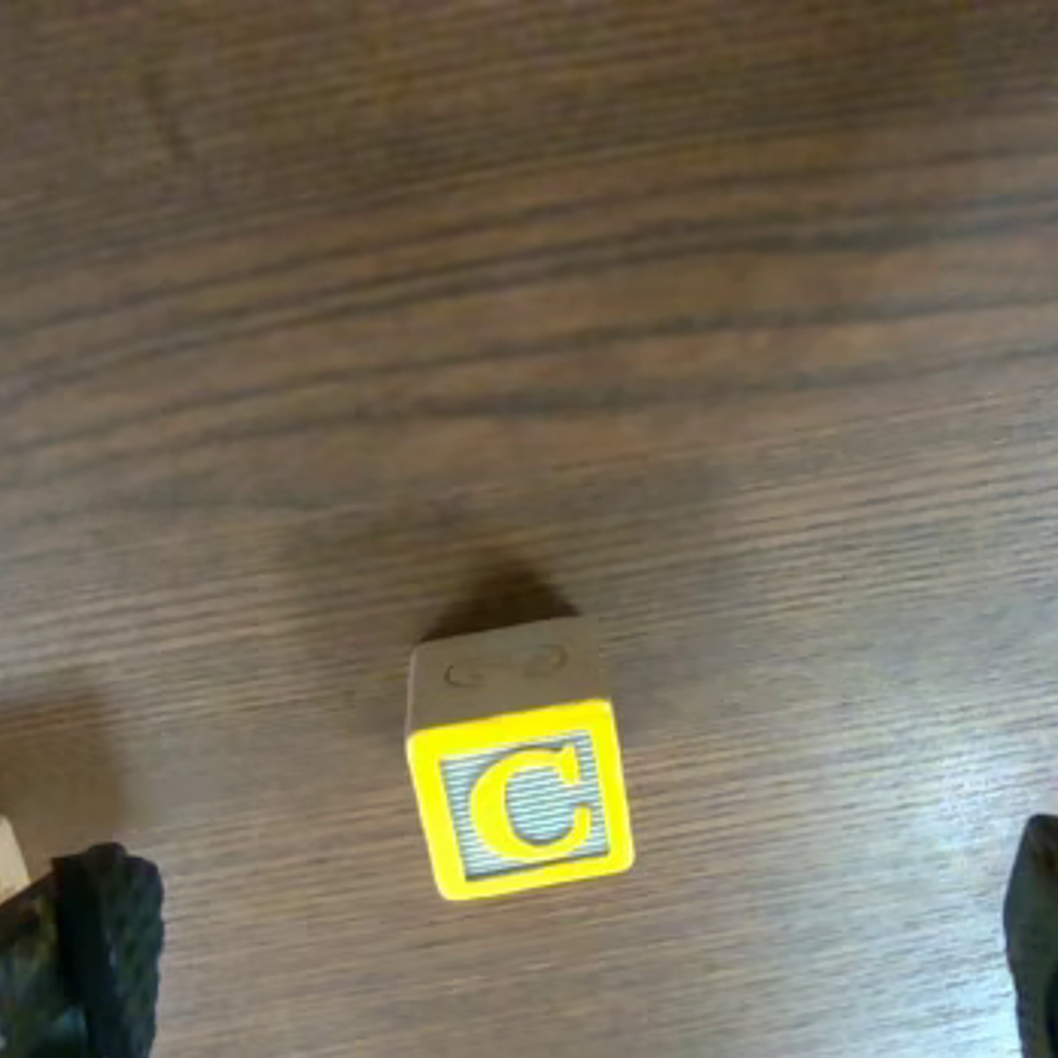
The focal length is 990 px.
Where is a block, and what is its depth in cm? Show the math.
Position in the image: (512, 725)
Edges: (492, 633), (538, 885)
Apparent span = √((538 − 492)² + (885 − 633)²) = 256 px
True span ≈ 3.9 cm
Distance = focal length × true span ÷ apparent span = 990 × 3.9 ÷ 256 = 15.1 cm
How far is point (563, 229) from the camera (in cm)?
14.6
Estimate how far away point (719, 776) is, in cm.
18.0
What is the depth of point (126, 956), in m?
0.09
